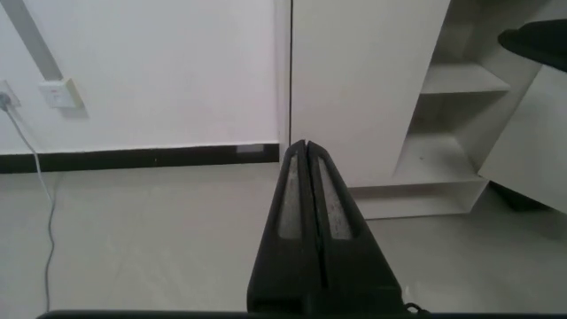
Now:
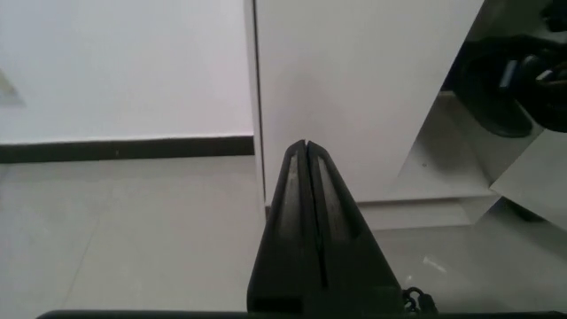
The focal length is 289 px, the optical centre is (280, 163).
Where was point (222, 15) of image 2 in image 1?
[255, 42]
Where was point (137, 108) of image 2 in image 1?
[179, 119]
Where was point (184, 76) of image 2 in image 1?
[221, 92]
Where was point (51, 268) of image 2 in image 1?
[105, 253]
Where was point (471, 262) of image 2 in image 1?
[469, 242]
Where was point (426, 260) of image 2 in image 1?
[429, 241]
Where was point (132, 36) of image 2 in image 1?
[183, 60]
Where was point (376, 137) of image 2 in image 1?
[380, 124]
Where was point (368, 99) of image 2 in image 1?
[373, 92]
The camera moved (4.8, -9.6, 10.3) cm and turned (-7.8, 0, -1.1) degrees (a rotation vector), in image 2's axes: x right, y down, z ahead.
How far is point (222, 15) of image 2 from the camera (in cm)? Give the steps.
Same point in image 1: (255, 42)
Lens distortion: small
With the camera's turn undone = (255, 42) rotated by (7.8, 0, 1.1) degrees = (256, -8)
Shift in x = 256 - 222 = 34 px
Pixels from centre = 256 - 280 = -24 px
Depth = (focal length * move right - pixels from centre * move ahead) / shift = (289 * 4.8 - (-24) * 10.3) / 34 = (1387.2 - (-247.2)) / 34 = 1634.4 / 34 = 48.1 cm
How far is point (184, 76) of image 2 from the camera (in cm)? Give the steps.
Same point in image 1: (221, 92)
Lens distortion: small
With the camera's turn undone = (221, 92) rotated by (7.8, 0, 1.1) degrees = (220, 47)
Shift in x = 220 - 184 = 36 px
Pixels from centre = 220 - 280 = -60 px
Depth = (focal length * move right - pixels from centre * move ahead) / shift = (289 * 4.8 - (-60) * 10.3) / 36 = (1387.2 - (-618)) / 36 = 2005.2 / 36 = 55.7 cm
